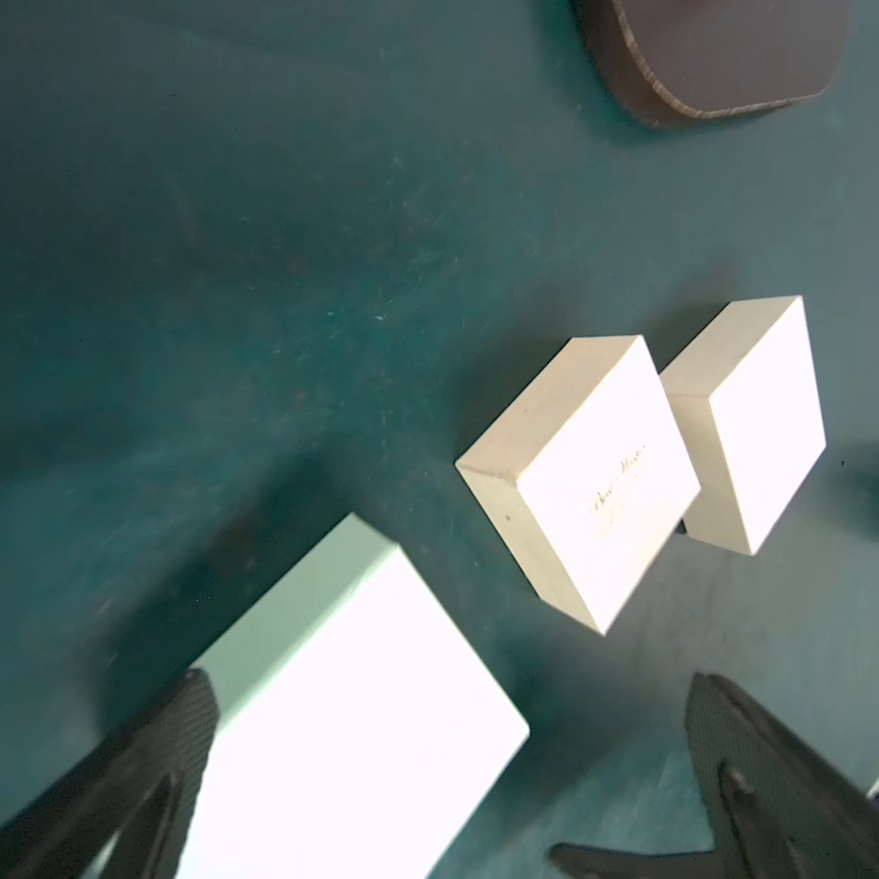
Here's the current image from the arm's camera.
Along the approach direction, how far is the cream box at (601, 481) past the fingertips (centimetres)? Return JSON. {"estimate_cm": 9.2}
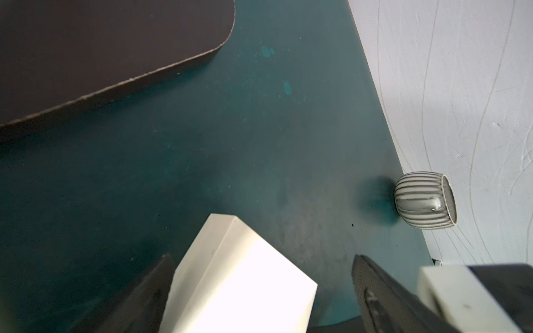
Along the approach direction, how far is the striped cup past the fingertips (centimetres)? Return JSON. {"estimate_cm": 18.5}
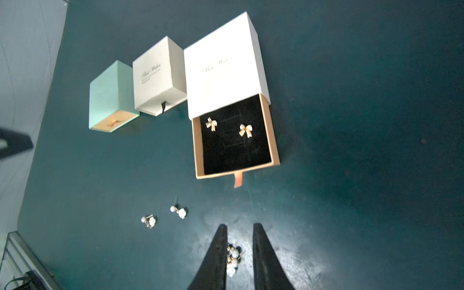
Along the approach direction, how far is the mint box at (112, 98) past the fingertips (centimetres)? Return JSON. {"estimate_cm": 22.1}
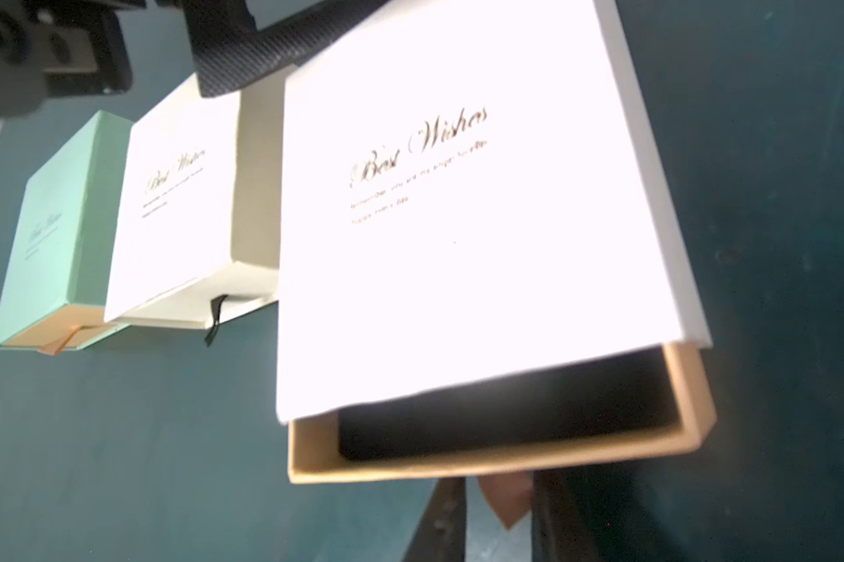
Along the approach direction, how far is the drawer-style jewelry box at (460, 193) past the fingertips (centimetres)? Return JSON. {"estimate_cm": 2.5}
